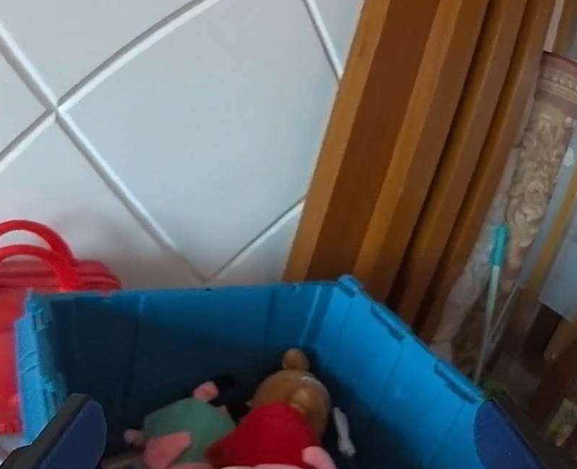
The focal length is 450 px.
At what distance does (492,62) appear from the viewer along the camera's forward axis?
2.575ft

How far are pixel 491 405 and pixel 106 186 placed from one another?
64.2 centimetres

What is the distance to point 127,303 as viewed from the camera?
0.45 meters

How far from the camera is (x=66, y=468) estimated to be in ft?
0.27

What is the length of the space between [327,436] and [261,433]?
165mm

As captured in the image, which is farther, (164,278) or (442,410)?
(164,278)

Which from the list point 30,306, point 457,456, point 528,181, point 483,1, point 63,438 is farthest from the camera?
point 528,181

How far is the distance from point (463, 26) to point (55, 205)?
28.97 inches

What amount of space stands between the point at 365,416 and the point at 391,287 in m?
0.46

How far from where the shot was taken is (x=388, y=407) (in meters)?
0.51

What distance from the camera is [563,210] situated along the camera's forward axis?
1.26 metres

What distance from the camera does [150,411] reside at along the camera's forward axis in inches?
20.05

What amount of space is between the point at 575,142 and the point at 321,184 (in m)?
1.00

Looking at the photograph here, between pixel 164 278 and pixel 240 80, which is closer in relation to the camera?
pixel 240 80

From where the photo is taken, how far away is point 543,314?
1498 millimetres

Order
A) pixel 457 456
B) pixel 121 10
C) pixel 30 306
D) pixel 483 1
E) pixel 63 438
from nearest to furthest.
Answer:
1. pixel 63 438
2. pixel 30 306
3. pixel 457 456
4. pixel 121 10
5. pixel 483 1

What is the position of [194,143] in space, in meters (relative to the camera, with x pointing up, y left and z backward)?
(0.147, 0.150, -0.698)

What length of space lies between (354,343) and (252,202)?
354 mm

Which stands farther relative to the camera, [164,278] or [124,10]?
[164,278]

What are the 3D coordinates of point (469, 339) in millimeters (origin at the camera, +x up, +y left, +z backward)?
(-311, -551, -1258)

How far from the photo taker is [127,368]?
474mm

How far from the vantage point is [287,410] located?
43.2 cm

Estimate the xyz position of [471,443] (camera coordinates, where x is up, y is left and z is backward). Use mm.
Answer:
(-217, -194, -407)
